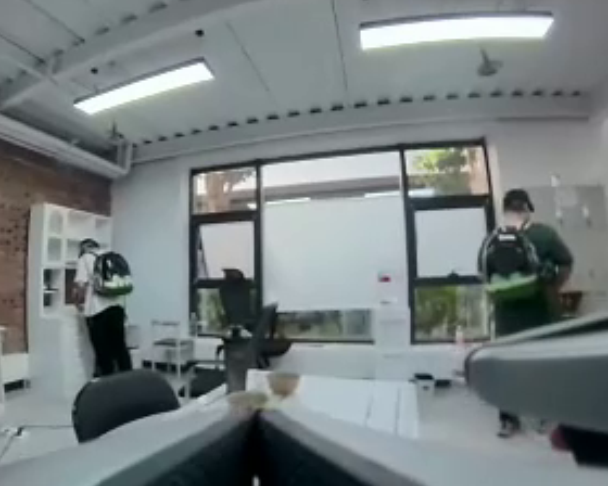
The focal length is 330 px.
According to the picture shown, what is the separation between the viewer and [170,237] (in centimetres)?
380.0

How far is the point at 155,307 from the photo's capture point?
373.5 cm

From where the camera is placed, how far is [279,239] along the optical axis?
12.412 feet

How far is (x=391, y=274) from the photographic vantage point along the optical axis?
3.10 metres

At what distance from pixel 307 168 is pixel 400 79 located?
1.43 metres

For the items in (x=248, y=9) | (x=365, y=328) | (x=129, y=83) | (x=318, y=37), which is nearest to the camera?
(x=248, y=9)

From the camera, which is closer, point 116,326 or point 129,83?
point 129,83

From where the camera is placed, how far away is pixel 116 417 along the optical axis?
919 mm

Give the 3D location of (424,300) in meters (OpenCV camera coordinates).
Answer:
(1.287, 0.605, 3.443)

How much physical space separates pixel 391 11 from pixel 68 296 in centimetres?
391.5

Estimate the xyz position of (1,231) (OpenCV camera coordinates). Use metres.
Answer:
(-2.891, -0.122, 2.353)

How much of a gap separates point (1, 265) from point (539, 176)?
5.46m

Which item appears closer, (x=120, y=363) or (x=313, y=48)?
(x=313, y=48)

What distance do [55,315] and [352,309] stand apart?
10.171 ft

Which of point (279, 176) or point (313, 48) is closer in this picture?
point (313, 48)

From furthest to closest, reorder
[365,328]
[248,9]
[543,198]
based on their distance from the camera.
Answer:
[365,328] > [543,198] > [248,9]

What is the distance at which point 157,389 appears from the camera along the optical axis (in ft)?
3.68

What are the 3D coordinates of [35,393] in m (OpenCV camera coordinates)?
(-2.515, 1.483, 2.332)

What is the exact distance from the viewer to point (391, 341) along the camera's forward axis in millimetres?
2897

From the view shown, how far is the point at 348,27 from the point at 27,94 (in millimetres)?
2644

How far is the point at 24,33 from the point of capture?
1584mm

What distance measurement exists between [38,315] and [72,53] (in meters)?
2.44

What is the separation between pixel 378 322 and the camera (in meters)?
2.93
